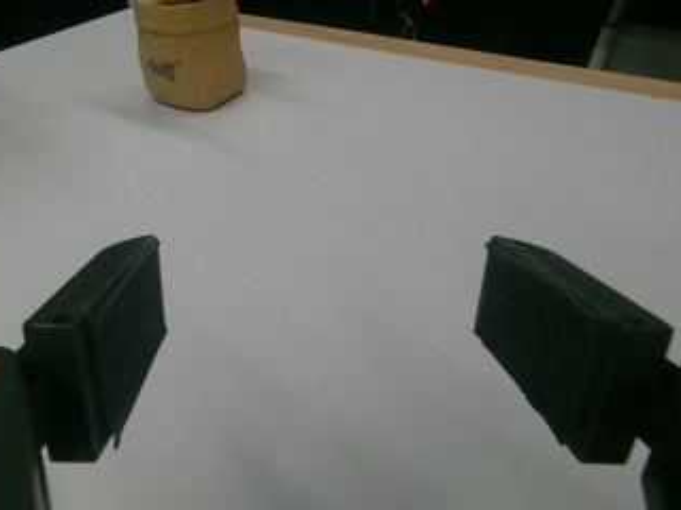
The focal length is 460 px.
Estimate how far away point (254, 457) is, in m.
0.151
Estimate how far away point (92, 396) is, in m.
0.071
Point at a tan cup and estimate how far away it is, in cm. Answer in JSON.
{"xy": [190, 37], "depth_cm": 32.3}
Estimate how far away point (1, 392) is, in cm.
6.0
